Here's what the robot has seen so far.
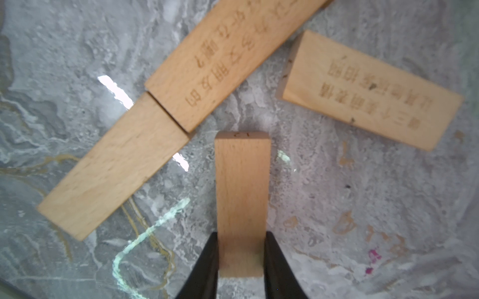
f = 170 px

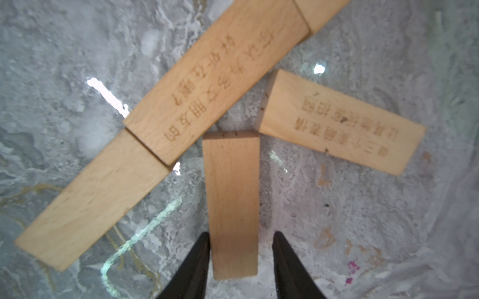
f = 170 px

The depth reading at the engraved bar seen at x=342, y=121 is 7 centimetres.
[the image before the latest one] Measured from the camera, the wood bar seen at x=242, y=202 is 8 centimetres away.
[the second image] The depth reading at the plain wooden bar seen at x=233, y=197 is 8 centimetres.
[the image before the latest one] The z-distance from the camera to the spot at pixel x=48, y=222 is 10 centimetres.
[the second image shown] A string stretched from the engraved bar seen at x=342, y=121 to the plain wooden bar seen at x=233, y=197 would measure 6 centimetres.
